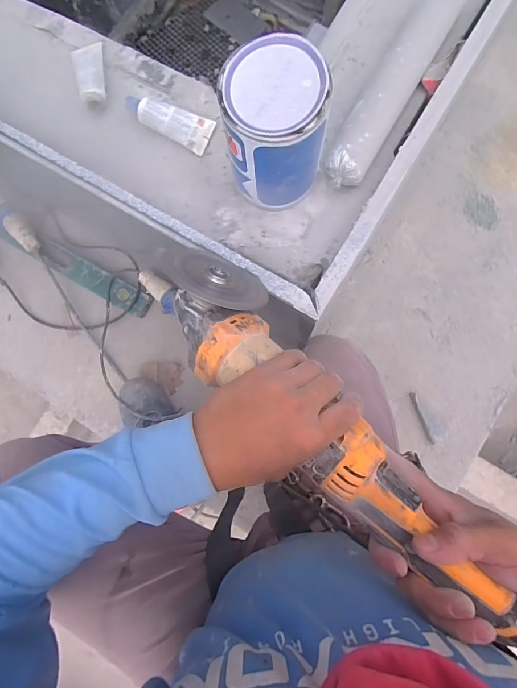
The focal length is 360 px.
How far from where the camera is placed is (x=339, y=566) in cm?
32.2

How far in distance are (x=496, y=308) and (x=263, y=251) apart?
2.085ft

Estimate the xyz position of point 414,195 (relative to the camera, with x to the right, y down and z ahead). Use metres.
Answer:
(0.364, -0.348, 0.832)

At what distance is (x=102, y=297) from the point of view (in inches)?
33.10

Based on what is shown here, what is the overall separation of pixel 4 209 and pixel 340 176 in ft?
2.860

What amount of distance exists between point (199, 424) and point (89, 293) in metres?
0.713

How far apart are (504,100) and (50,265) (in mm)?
1169

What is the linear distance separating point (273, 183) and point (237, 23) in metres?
1.957

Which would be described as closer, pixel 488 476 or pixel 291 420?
pixel 291 420

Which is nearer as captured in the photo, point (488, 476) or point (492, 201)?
point (492, 201)

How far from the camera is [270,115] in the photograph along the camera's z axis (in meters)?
0.310

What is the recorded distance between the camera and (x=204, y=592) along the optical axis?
0.404 meters

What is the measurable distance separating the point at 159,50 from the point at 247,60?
1819mm

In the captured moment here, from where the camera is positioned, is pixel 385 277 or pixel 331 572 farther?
pixel 385 277

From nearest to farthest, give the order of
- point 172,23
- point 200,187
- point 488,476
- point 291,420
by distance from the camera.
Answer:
point 291,420 < point 200,187 < point 488,476 < point 172,23

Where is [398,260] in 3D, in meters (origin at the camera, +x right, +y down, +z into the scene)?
(0.323, -0.192, 0.818)

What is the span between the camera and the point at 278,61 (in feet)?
1.037

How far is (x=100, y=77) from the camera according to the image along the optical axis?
1.505ft

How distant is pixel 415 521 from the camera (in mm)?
253

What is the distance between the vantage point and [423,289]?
2.630 feet

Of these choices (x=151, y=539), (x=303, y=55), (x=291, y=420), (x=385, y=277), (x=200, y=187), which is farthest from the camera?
(x=385, y=277)

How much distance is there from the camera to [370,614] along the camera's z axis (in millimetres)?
258

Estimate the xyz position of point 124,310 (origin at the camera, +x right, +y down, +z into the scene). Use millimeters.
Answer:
(-312, -78, 831)
